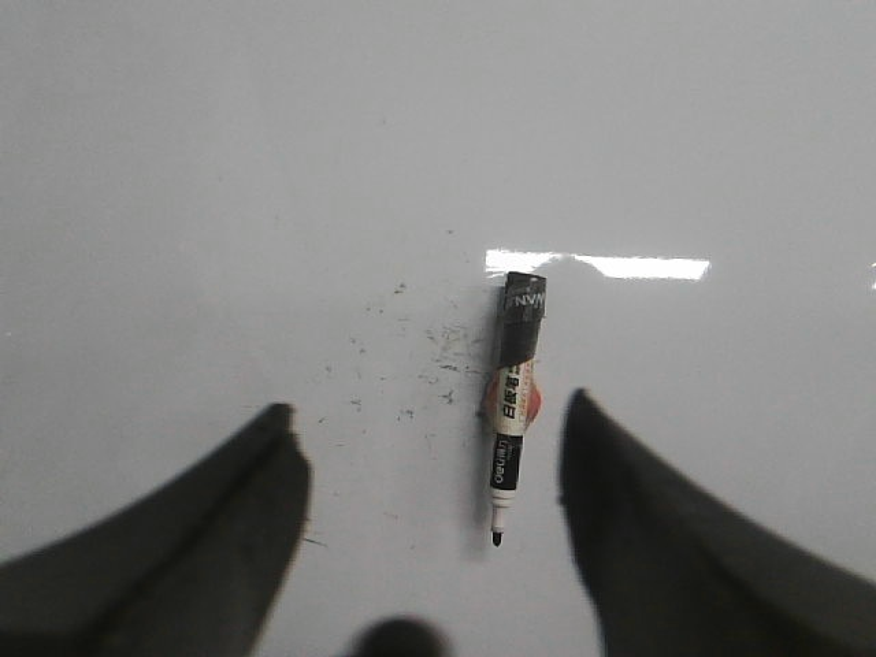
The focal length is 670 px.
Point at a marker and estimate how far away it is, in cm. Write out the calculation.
Pixel: (515, 404)
Opposite edges: (508, 507), (520, 272)
Apparent span = sqrt((520 - 508)^2 + (507 - 272)^2) = 235 px
Actual span: about 12.0 cm
Distance = focal length * actual span / apparent span = 670 * 12.0 / 235 = 34.2 cm
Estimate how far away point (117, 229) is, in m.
0.365
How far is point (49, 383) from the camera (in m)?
0.366
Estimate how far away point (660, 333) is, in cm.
36.9
